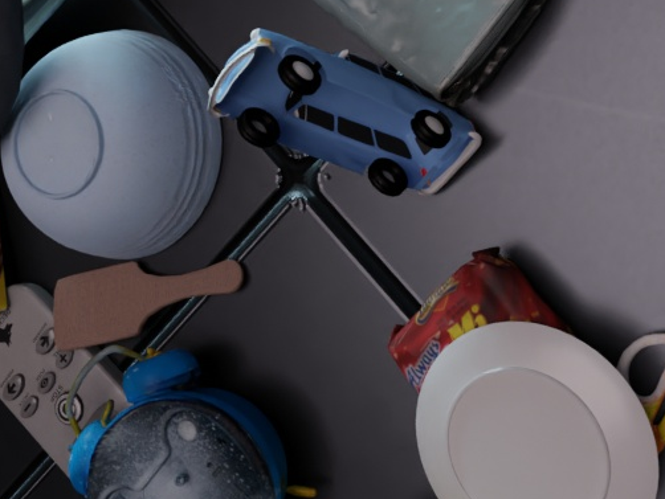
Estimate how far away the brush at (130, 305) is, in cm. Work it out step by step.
Opposite edges: (52, 319), (244, 272)
Real size across the view ≈ 12.6 cm
Size in the image = √((244 - 52)² + (319 - 272)²) = 198 px
Focal length ≈ 1220 px
Depth = focal length · real size / size in the image = 1220 · 12.6 / 198 = 77.6 cm
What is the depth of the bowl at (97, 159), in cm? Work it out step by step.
Opposite edges: (112, 30), (110, 260)
Real size across the view ≈ 14.5 cm
Size in the image = √((112 - 110)² + (260 - 30)²) = 230 px
Depth = focal length · real size / size in the image = 1220 · 14.5 / 230 = 76.9 cm
